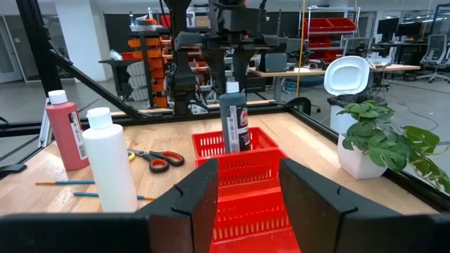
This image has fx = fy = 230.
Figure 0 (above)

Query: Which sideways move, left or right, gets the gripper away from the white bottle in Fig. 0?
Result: right
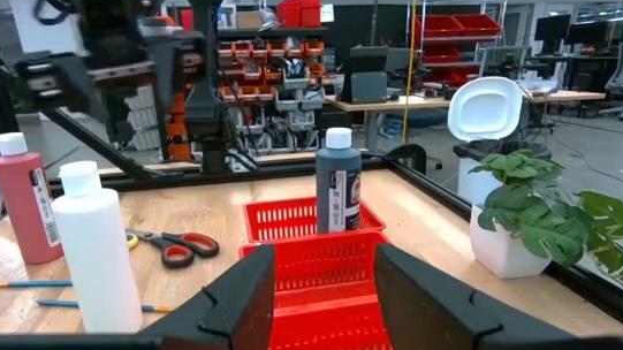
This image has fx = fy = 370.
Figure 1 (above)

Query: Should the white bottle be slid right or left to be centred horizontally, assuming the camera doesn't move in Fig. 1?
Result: right
